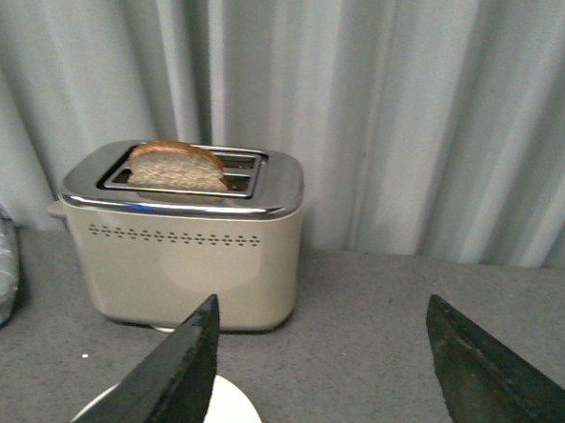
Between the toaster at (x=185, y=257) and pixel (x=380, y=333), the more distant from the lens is pixel (x=380, y=333).
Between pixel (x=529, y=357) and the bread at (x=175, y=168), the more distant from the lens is pixel (x=529, y=357).
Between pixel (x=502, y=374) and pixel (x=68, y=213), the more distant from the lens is pixel (x=68, y=213).
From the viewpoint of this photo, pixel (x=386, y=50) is 51cm away.
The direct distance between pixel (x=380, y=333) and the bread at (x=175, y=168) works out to 32cm.
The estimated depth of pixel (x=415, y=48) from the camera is 48cm.
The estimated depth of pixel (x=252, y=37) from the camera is 50cm.
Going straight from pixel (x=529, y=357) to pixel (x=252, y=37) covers 53cm.
